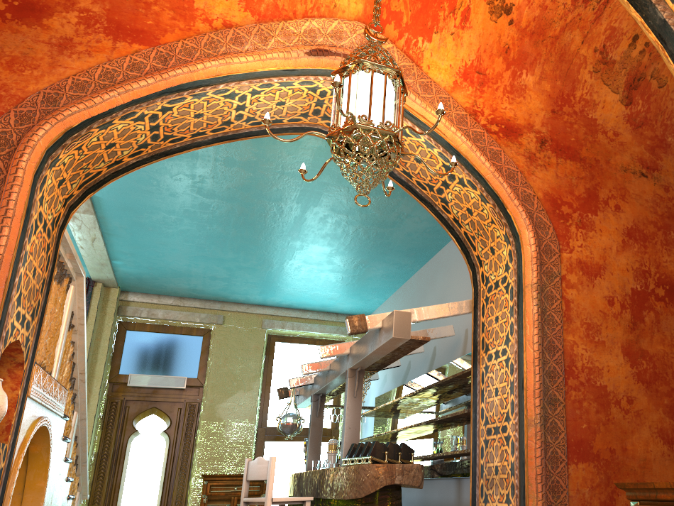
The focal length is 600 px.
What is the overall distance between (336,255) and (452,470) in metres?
3.86

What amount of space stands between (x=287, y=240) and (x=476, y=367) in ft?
13.8

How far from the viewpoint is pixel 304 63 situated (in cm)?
520

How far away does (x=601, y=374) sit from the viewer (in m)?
4.88

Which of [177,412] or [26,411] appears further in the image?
[177,412]

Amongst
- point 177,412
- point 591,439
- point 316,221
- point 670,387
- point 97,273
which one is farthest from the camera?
point 177,412

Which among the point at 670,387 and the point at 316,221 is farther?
the point at 316,221

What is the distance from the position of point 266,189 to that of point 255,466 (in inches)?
128

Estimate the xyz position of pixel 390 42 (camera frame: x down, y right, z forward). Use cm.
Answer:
(-176, 43, 528)

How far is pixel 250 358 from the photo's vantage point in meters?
12.1

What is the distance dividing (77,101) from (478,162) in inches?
116

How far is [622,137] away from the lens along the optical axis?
5.78 m

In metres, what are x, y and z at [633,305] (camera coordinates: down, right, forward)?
(0.47, 2.74, 5.19)

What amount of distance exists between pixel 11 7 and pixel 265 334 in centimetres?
819

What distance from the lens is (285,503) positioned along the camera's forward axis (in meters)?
5.92

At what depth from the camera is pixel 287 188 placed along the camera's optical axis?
25.0 ft

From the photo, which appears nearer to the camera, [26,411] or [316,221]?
[26,411]

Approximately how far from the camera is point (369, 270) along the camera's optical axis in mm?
10146

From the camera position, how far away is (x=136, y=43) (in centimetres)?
496

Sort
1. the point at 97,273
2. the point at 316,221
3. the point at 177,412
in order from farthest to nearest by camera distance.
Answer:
the point at 177,412 → the point at 97,273 → the point at 316,221

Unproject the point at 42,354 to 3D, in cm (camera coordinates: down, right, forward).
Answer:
(88, -238, 580)

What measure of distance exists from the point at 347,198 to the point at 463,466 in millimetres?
3576

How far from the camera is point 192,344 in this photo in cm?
1217
